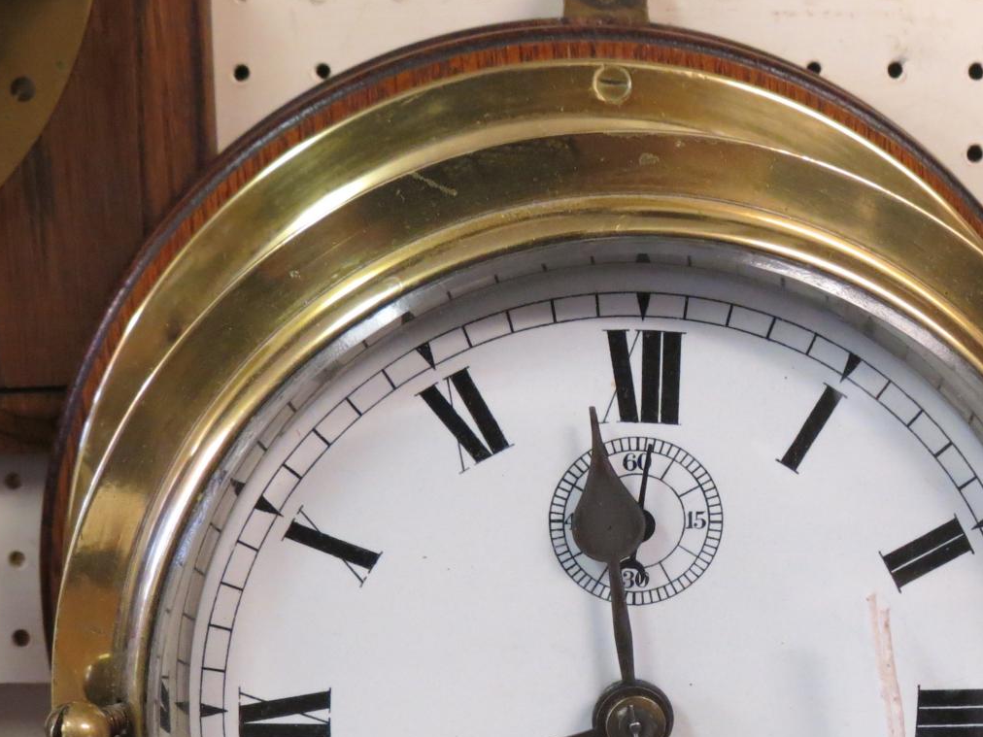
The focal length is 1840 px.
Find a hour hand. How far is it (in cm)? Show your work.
Position in the image: (609, 536)
Opposite edges: (591, 407), (628, 680)
Apparent size = √((628 - 591)² + (680 - 407)²) = 275 px
Physical size ≈ 4.9 cm
Depth = focal length × physical size / apparent size = 1840 × 4.9 / 275 = 32.8 cm
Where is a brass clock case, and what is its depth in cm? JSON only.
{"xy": [423, 224], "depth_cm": 32.1}
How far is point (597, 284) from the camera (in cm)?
32.5
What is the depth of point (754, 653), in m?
0.336
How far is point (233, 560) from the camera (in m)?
0.326
